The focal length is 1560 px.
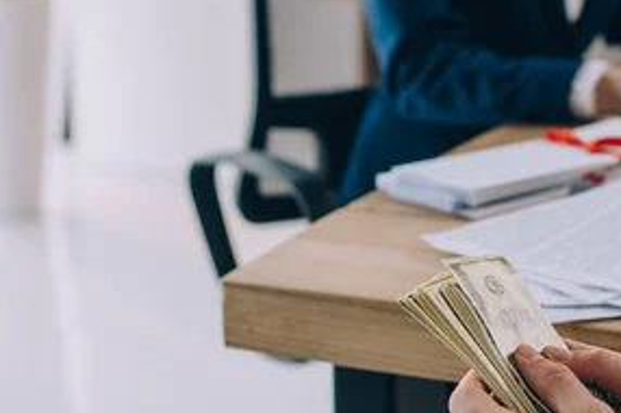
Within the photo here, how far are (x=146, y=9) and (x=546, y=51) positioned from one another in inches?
95.2

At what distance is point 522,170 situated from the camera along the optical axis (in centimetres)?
145

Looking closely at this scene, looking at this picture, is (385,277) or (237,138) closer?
(385,277)

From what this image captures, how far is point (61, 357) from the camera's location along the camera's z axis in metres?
3.12

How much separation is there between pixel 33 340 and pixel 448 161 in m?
1.88

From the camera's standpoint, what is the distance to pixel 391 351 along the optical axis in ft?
3.90

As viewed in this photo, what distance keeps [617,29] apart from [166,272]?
1.57 m

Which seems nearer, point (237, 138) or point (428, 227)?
point (428, 227)

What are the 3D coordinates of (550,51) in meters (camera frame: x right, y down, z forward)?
(0.33, -0.21, 2.12)

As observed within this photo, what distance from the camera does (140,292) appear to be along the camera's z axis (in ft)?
11.5

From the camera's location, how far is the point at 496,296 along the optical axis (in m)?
0.97

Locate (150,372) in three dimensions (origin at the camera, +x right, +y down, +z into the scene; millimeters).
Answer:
(-307, 320, 3049)

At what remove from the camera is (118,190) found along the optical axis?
4333 millimetres

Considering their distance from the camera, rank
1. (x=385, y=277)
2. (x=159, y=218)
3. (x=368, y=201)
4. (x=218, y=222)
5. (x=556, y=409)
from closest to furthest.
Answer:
(x=556, y=409)
(x=385, y=277)
(x=368, y=201)
(x=218, y=222)
(x=159, y=218)

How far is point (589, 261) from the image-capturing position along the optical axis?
1206 millimetres

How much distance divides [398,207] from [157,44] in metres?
3.03

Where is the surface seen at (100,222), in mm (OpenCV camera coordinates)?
(-532, 41, 4033)

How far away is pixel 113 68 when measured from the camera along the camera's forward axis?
4461mm

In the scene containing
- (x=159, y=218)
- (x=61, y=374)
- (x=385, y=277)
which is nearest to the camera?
(x=385, y=277)

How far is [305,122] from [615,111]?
609mm

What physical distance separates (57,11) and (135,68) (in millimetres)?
315

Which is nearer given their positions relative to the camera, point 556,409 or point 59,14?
point 556,409

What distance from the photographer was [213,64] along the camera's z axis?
4.33 m
